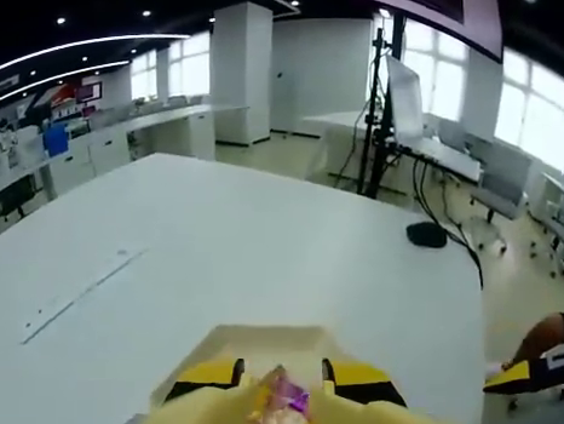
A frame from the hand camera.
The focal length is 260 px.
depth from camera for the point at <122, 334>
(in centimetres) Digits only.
25.0

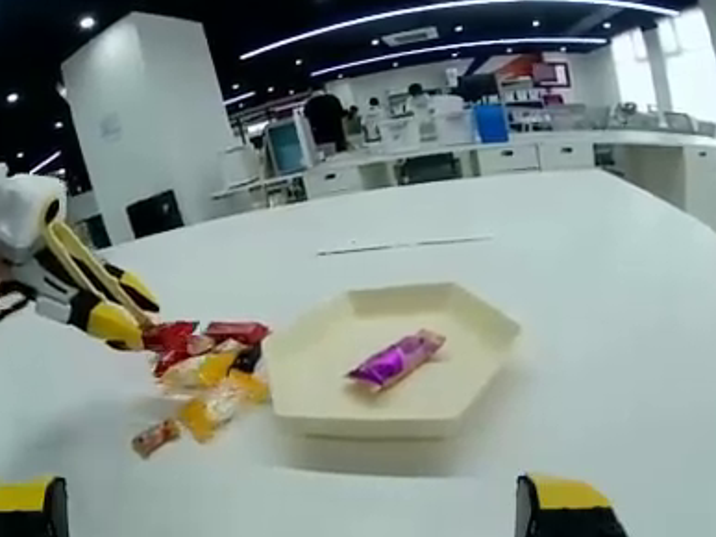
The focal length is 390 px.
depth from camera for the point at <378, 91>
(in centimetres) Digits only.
560.9

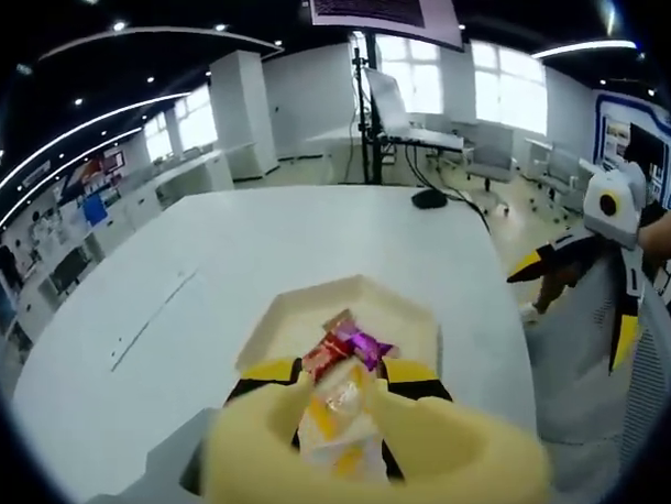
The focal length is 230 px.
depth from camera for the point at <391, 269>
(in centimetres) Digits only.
35.3

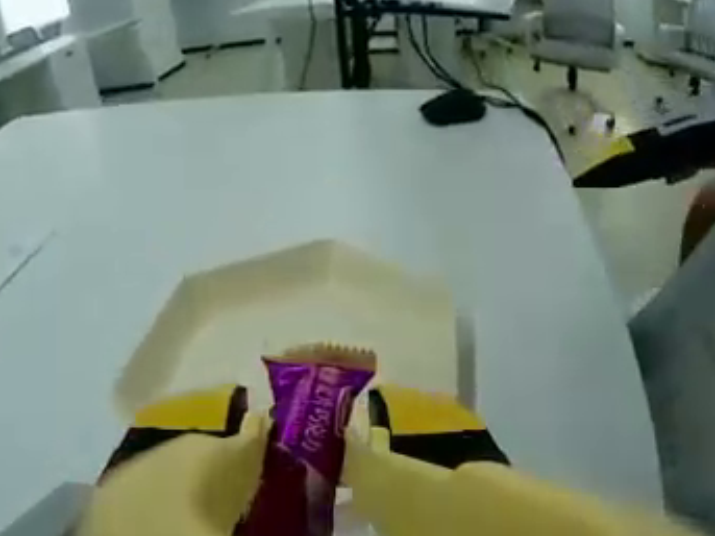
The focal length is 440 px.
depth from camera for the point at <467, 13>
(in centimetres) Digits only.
60.4

